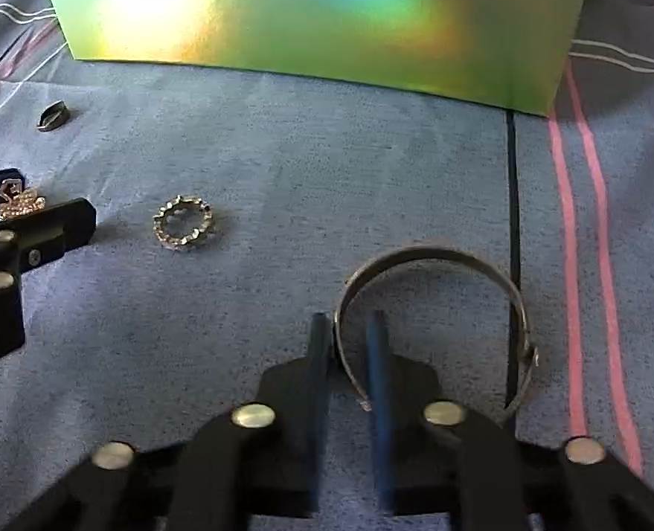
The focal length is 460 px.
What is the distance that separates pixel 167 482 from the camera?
7.1cm

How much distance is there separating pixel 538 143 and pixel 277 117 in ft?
0.369

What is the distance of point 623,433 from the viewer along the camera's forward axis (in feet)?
0.352

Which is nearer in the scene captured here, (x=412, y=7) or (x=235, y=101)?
(x=412, y=7)

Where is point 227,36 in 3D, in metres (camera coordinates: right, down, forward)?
(-0.049, -0.107, 0.194)

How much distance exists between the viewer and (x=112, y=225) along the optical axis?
16.3 cm

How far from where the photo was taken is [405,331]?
134mm

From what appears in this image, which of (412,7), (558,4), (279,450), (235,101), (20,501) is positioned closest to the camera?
(279,450)

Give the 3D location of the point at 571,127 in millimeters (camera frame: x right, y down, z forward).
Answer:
(108, -58, 174)

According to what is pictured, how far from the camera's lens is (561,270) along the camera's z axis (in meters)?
0.140

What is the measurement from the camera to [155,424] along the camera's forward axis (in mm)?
121

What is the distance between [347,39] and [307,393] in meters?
0.150

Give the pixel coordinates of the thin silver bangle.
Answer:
(425,253)

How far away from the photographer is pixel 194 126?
0.191m

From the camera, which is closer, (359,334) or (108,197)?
(359,334)

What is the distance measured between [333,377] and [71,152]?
161mm

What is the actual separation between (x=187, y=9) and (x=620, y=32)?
0.254m

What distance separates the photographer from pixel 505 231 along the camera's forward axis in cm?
15.0
